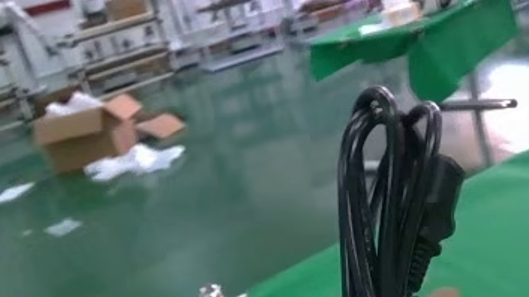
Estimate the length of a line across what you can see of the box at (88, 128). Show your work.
Physical size ≈ 37.3 cm
Edges: (84, 110), (97, 159)
Size in the image = √((97 - 84)² + (159 - 110)²) = 51 px
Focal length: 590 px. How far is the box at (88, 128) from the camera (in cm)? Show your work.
Depth = focal length · physical size / size in the image = 590 · 37.3 / 51 = 431.5 cm
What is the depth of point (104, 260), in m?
2.709
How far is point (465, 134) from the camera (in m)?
3.133
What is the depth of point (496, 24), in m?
3.007
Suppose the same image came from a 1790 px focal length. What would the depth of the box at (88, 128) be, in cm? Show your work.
Depth = focal length · physical size / size in the image = 1790 · 37.3 / 51 = 1309.2 cm
